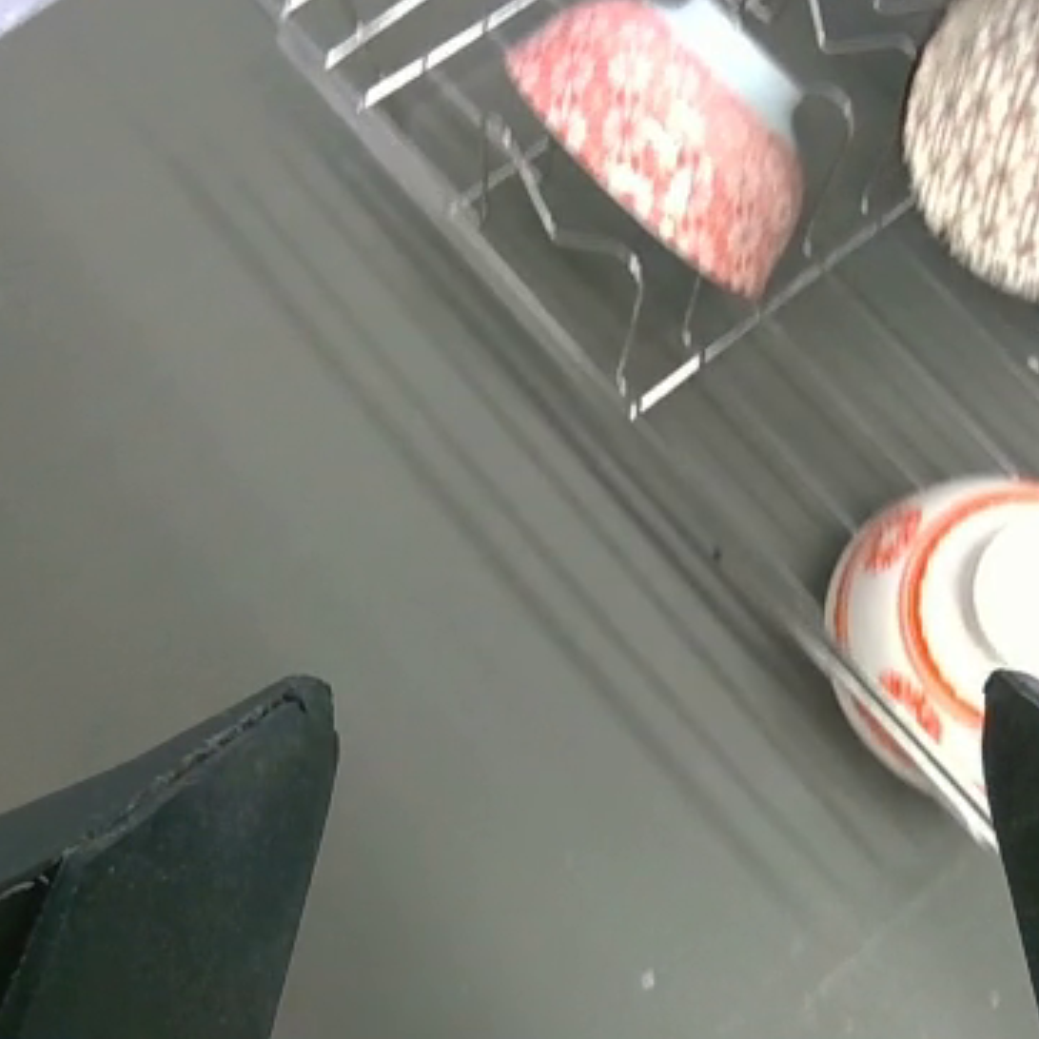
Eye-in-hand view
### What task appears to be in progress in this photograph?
Handling bowls at a dish rack

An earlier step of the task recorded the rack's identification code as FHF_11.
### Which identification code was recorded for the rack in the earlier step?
The identification code recorded for the rack was FHF_11.

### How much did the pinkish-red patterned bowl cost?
The price of the bowl cannot be determined from the photograph.

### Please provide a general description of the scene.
Two dark gripper fingers extend over a plain grey surface. Along the upper right is a metal wire rack with a pinkish-red patterned bowl, a speckled pale and brown item, and an upturned white bowl with orange-red bands.

